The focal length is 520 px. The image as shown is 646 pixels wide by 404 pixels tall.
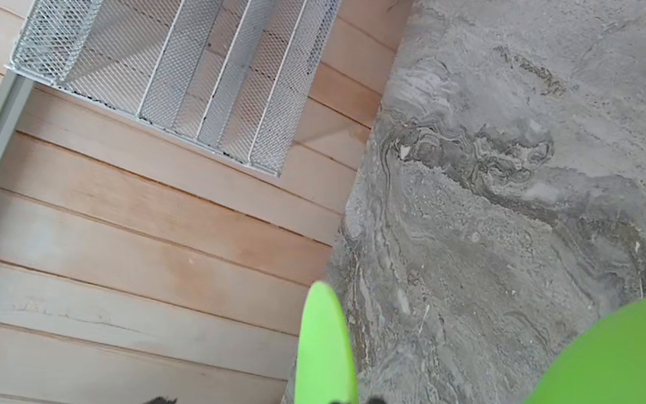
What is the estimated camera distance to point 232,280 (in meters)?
0.763

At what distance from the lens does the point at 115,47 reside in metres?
0.580

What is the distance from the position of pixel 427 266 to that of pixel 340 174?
0.965 ft

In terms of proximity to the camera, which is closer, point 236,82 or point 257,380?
point 236,82

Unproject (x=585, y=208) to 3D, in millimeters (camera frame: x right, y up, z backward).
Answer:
(210, -4, -402)

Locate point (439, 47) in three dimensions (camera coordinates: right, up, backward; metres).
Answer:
(0.152, 0.191, -0.646)

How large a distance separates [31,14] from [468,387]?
54.0 centimetres

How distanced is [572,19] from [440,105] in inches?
7.22

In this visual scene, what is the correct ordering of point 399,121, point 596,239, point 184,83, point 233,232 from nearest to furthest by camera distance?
point 596,239, point 184,83, point 399,121, point 233,232

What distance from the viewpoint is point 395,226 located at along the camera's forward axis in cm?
62.1

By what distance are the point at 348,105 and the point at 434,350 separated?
40.8 cm

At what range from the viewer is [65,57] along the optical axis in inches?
21.52

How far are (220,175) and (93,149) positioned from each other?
0.162m

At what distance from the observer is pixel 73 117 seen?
2.109 ft

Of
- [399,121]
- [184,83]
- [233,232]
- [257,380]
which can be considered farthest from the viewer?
[257,380]

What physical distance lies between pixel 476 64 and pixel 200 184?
15.63 inches

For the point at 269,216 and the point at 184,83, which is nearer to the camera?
the point at 184,83

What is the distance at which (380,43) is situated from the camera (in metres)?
0.806

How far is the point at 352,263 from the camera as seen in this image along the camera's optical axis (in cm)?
67.7

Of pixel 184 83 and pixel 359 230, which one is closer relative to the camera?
pixel 184 83

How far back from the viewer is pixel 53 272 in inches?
26.04

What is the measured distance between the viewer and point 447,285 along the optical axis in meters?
0.516

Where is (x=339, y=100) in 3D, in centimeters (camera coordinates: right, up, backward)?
(2.5, 15.2, -79.1)
